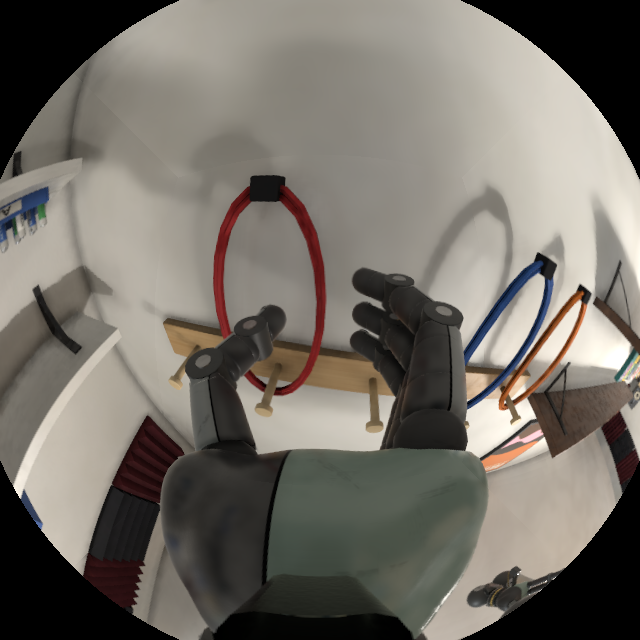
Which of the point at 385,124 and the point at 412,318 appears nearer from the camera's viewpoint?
the point at 412,318

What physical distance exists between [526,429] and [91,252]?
50.25 inches

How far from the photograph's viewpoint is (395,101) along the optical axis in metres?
0.108

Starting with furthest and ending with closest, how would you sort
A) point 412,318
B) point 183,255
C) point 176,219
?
point 183,255 > point 176,219 > point 412,318

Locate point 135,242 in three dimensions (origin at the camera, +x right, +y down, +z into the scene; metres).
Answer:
(-0.277, -0.116, 0.215)

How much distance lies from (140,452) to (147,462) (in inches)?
3.44

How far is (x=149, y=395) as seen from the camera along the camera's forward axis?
1.692 ft

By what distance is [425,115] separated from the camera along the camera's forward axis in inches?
4.34

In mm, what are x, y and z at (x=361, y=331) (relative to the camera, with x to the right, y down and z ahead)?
(28, 8, 143)

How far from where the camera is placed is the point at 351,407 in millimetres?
358

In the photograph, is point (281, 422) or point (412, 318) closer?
point (412, 318)

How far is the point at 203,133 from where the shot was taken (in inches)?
5.34

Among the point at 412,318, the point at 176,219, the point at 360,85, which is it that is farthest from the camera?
the point at 176,219

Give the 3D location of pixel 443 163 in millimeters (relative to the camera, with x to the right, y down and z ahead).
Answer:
(117, -148, 136)

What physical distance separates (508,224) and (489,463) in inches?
41.53

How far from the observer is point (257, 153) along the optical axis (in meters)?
0.152

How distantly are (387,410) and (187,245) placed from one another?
415 millimetres

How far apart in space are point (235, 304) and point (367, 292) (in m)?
0.198

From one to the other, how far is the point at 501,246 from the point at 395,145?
161mm

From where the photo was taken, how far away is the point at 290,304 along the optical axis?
0.813ft

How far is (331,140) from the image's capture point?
14.1 cm

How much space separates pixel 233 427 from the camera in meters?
0.062
